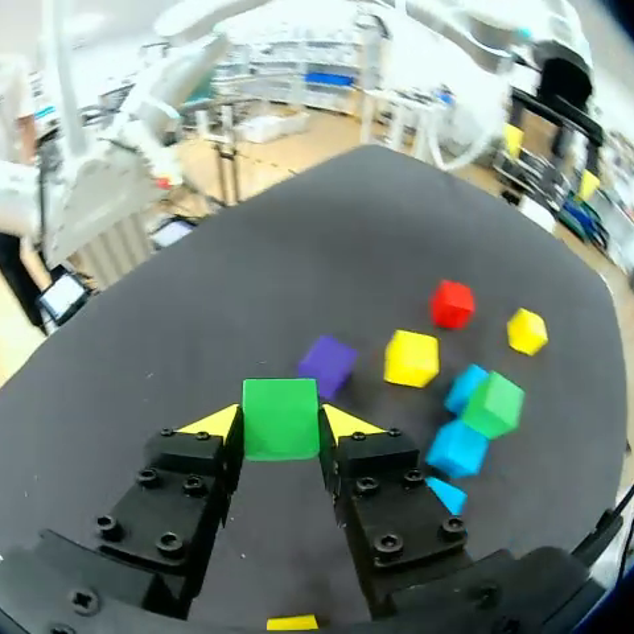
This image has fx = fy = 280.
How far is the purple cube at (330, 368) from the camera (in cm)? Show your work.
True span ≈ 3.1 cm
Edges: (307, 351), (345, 379)
Apparent span = √((345 − 307)² + (379 − 351)²) = 47 px
Distance = focal length × true span / apparent span = 280 × 3.1 / 47 = 18.5 cm
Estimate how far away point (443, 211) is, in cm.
36.8
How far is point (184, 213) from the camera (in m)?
1.76
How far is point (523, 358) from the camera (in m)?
0.21
